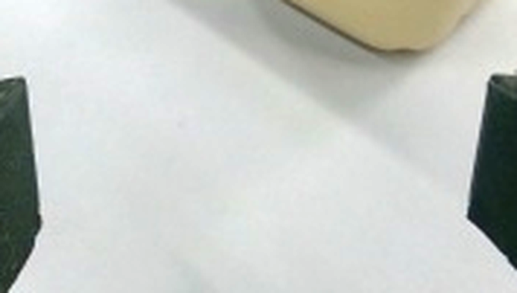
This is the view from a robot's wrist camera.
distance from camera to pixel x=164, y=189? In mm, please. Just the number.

184

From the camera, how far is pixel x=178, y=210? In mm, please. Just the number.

181

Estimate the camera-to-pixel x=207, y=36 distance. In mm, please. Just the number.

226

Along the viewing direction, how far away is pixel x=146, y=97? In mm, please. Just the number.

205

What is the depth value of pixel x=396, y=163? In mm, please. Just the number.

199

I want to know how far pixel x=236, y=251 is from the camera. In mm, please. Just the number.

175

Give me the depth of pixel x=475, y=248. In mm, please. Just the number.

183

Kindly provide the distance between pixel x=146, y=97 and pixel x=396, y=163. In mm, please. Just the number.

82

